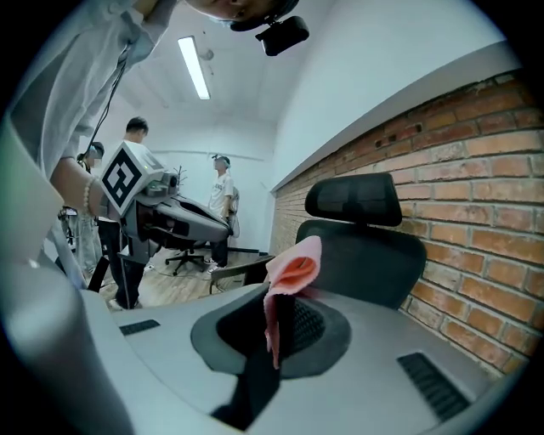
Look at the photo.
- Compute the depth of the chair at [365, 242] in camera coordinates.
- Close to 409 mm.
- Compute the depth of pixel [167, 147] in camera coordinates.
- Close to 2323 mm.
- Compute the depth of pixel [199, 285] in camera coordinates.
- Close to 1343 mm.
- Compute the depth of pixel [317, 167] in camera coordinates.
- Close to 1039 mm.
